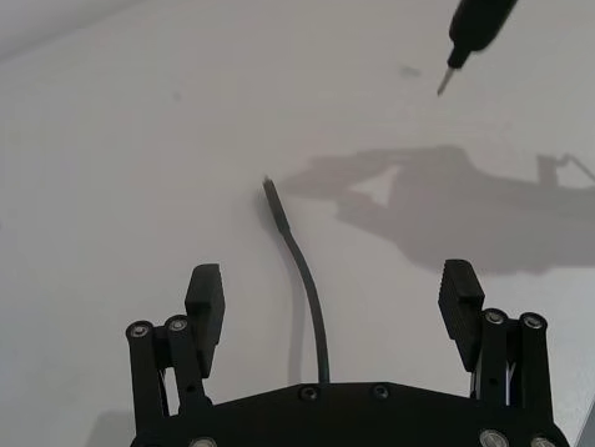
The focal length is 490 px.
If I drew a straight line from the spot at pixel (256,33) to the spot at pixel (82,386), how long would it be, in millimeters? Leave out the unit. 429
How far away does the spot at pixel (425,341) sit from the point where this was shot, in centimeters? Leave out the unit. 26.3
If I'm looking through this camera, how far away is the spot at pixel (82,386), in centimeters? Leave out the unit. 26.5
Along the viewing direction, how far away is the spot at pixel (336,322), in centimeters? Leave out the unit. 27.7
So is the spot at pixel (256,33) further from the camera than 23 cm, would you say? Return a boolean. true
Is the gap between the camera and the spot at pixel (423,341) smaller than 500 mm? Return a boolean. true
